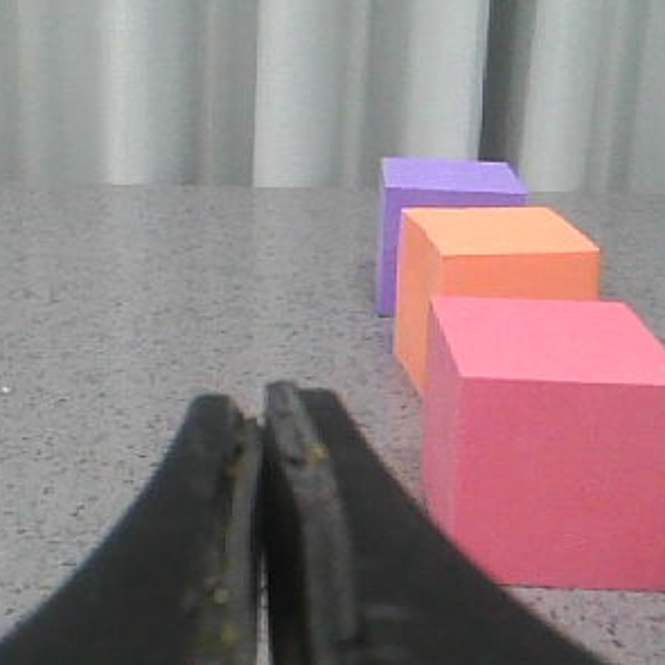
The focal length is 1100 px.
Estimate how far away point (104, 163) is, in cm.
72.6
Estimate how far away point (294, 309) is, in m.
0.499
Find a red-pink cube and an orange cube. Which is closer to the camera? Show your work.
Red-pink cube: pixel (560, 404), depth: about 28.4 cm
Orange cube: pixel (460, 251), depth: about 38.5 cm
Depths: 28.4 < 38.5
Closer to the camera: red-pink cube
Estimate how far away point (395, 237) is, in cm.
48.3
